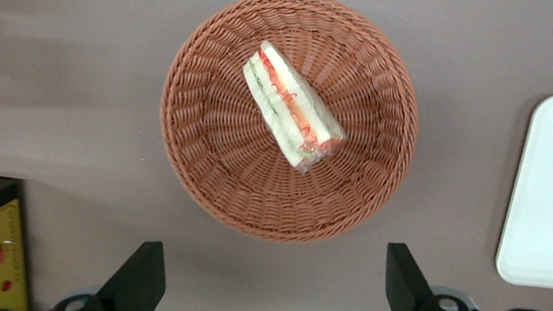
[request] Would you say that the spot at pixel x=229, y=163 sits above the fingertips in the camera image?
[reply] Yes
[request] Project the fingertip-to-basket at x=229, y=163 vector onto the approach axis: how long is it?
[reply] Approx. 32.5 centimetres
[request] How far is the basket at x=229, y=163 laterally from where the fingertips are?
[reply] 8.6 centimetres to the left
